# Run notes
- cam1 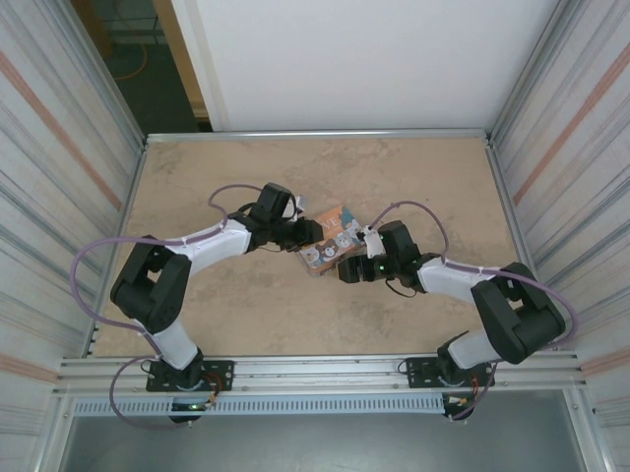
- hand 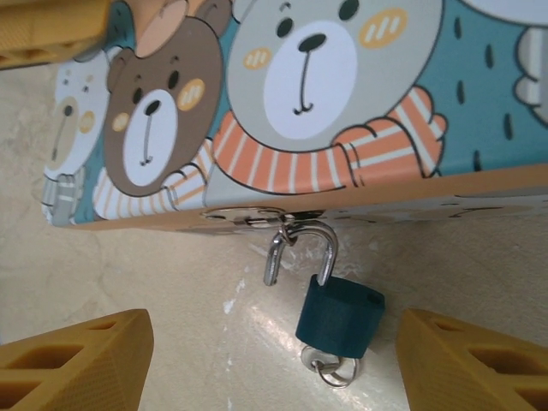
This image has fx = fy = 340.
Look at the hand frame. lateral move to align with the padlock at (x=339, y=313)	19 mm right
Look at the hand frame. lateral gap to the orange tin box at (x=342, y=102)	12 mm right
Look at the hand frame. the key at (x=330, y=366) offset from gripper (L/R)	21 mm right
